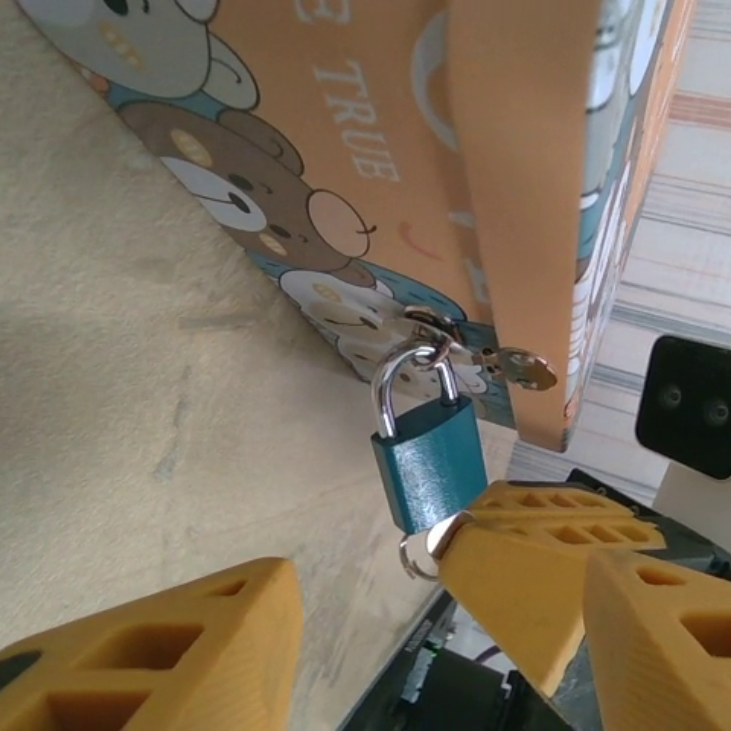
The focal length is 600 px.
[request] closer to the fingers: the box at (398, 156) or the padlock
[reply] padlock
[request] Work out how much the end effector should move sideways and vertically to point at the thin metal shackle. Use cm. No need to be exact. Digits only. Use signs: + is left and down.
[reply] (+0, -2)
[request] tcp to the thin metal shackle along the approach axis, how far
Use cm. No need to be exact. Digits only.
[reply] 5
